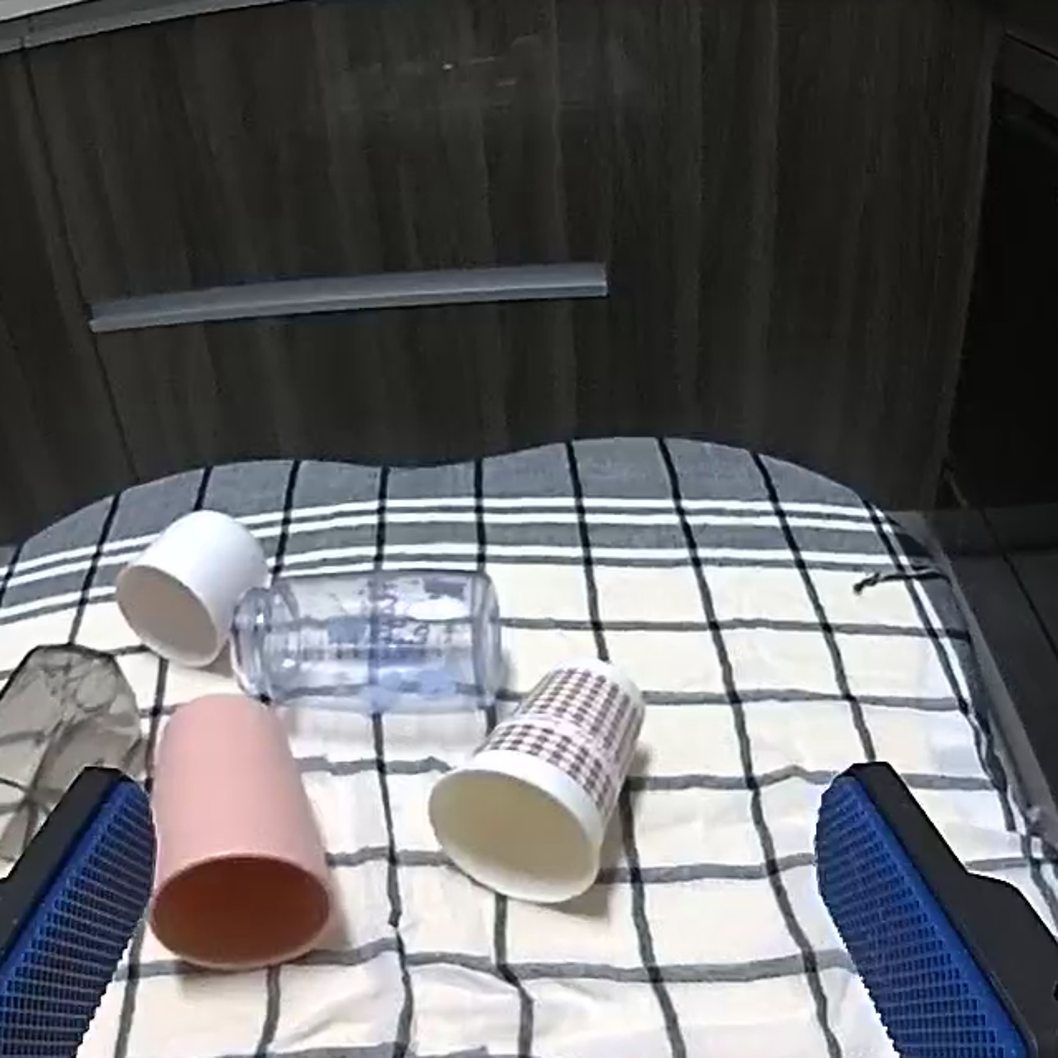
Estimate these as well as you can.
Told to pick the object farther right in the photo, which should the robot choose: the white cup at 192,585 or the paper cup at 537,805? Answer: the paper cup
If the paper cup at 537,805 were turned to face the pink cup at 230,830, would it be facing to the right or left in the photo? Answer: left
With scissors working down from the picture's top, which of the paper cup at 537,805 or the white cup at 192,585 do they reach first? Answer: the white cup
Moving the white cup at 192,585 only sideways to close the gap with the bottle at 371,639, does it go right or left? Answer: right
